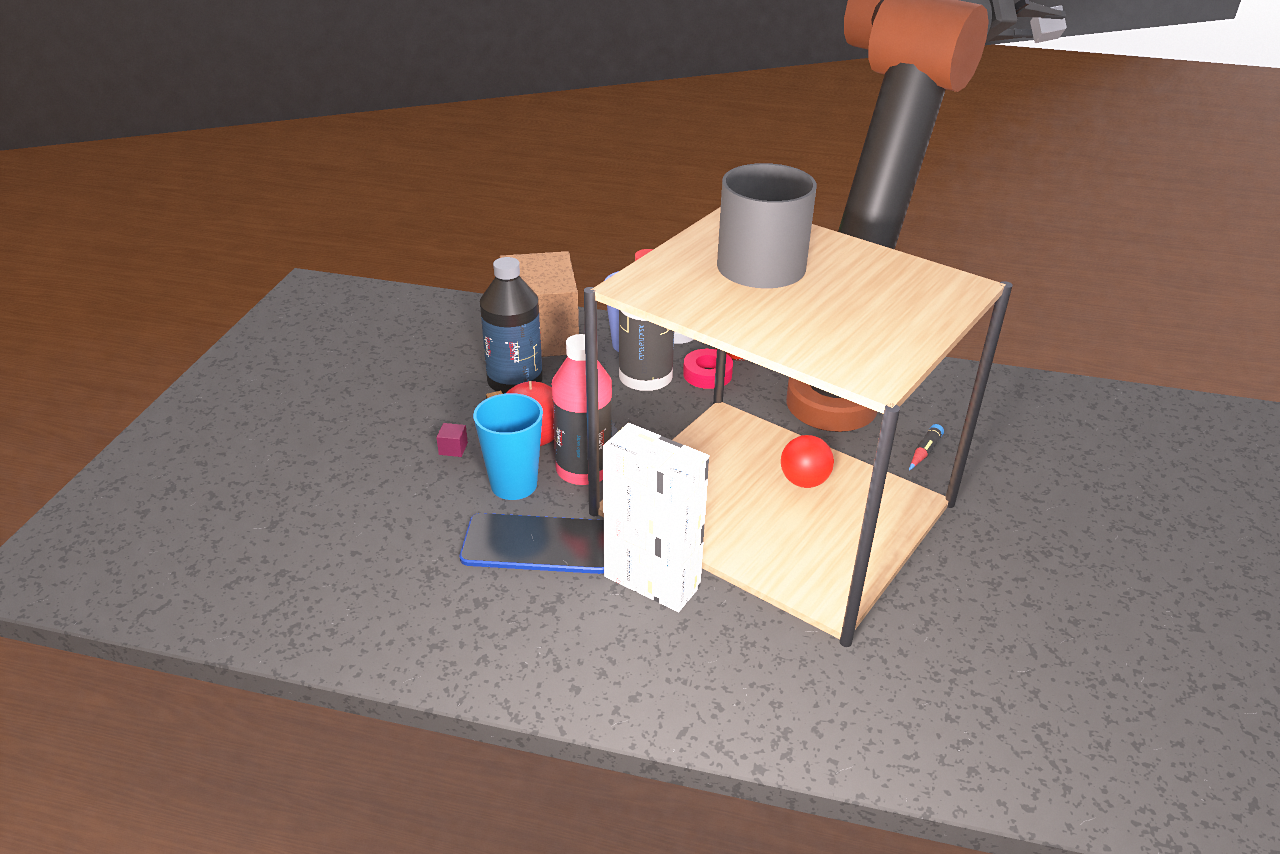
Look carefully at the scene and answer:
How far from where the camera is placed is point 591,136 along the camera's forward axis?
4106mm

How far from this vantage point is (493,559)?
1.03 meters

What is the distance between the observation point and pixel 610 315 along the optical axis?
4.313 ft

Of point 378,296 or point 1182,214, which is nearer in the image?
point 378,296

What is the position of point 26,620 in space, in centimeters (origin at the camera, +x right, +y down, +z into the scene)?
(-57.5, 18.1, 96.8)

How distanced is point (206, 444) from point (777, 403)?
66.9 cm

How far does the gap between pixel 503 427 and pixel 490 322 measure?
157mm

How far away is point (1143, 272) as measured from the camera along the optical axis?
327.0cm

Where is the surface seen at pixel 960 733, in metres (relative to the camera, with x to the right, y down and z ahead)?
(0.273, 0.261, 0.880)

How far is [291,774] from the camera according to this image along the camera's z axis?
1793 mm

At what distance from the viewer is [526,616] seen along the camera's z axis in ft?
3.21

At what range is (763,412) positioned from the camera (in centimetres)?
124.3

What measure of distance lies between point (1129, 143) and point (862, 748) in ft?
12.97

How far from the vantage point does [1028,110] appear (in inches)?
173.04

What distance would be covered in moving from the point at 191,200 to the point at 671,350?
114.79 inches

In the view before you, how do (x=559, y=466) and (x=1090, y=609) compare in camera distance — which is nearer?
(x=1090, y=609)
